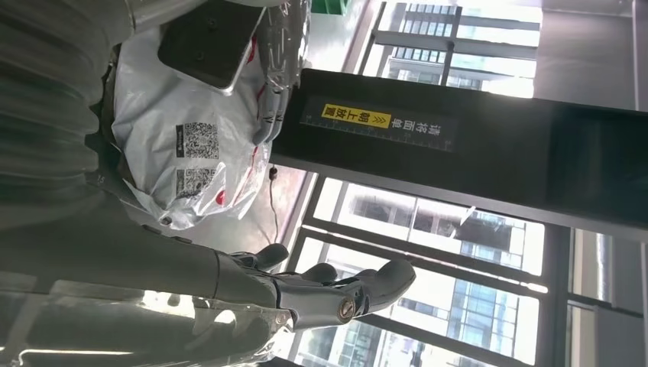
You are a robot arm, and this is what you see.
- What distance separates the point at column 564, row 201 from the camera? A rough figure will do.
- 0.36 m
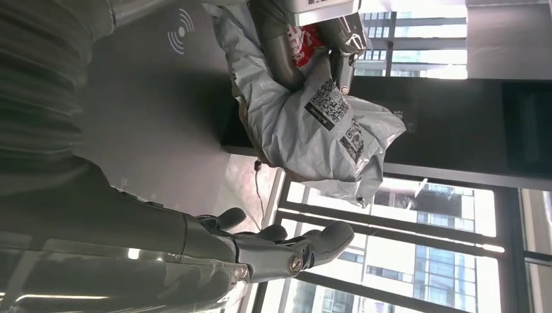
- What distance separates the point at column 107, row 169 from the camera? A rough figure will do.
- 0.26 m
